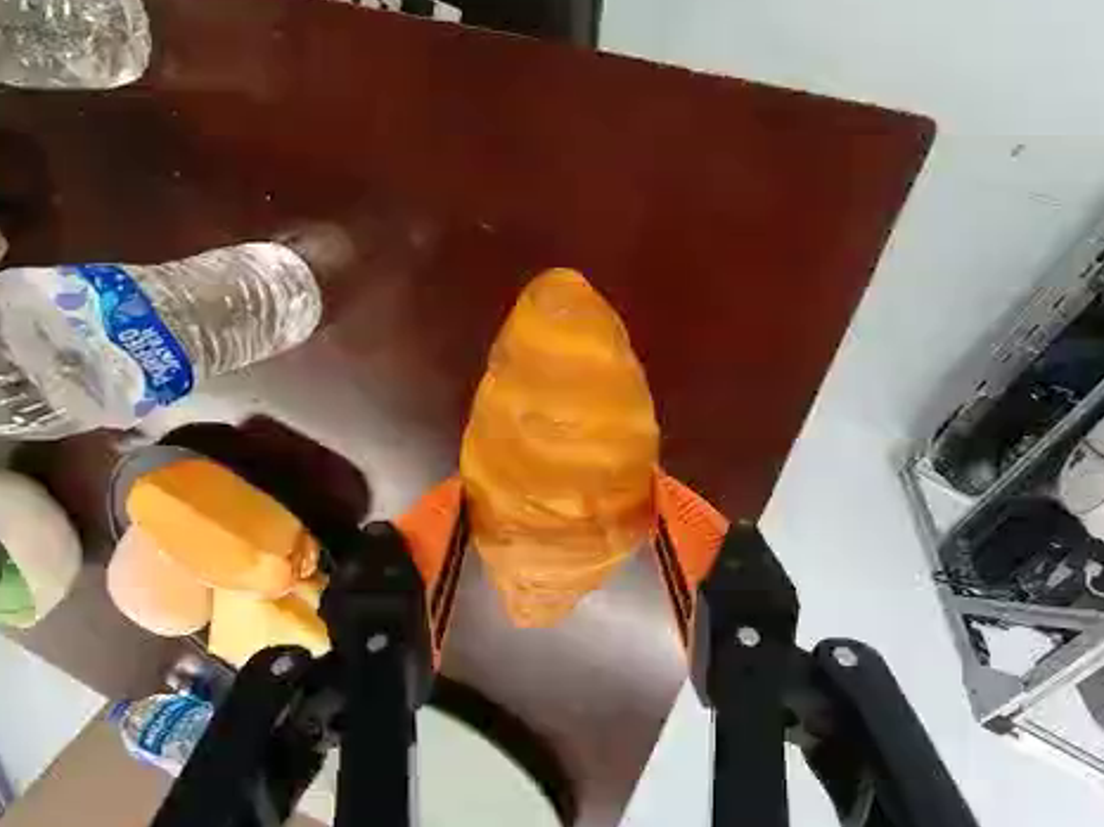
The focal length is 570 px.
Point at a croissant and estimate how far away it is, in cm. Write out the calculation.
Location: (560, 444)
Edge pixels: (463, 447), (657, 447)
Size in pixels = 657 - 463 = 194 px
Physical size ≈ 6.0 cm
Depth = focal length · physical size / size in pixels = 570 · 6.0 / 194 = 17.6 cm
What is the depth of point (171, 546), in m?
0.397
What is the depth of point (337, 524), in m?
0.425
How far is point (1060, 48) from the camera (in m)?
0.740
